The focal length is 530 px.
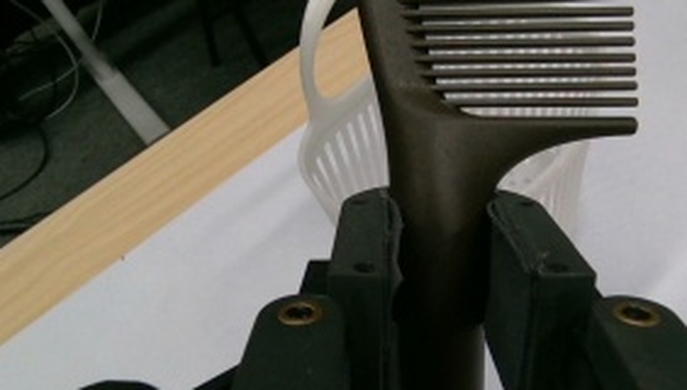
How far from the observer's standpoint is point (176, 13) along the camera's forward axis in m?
1.769

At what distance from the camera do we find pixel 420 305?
0.320 feet

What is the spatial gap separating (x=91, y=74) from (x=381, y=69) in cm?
166.9

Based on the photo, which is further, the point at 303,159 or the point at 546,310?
the point at 303,159

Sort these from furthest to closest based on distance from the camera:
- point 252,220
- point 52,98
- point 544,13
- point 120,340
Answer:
point 52,98 → point 252,220 → point 120,340 → point 544,13

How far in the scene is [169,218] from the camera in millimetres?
362

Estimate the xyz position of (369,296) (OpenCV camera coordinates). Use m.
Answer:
(0.004, 0.015, 0.077)

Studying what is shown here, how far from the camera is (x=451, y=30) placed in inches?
4.05

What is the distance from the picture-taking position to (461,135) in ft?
0.317

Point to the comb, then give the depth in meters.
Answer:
(495,52), 0.102 meters

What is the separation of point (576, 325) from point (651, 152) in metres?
0.253

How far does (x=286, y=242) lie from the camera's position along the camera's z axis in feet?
0.990

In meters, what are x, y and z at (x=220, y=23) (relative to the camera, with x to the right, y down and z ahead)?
(-0.364, -0.516, 1.680)

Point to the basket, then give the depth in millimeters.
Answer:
(342, 149), 242 millimeters

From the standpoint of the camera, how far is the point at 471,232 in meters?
0.097

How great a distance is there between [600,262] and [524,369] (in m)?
0.196

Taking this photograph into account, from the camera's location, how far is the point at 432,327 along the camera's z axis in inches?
3.81

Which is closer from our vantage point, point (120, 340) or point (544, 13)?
point (544, 13)
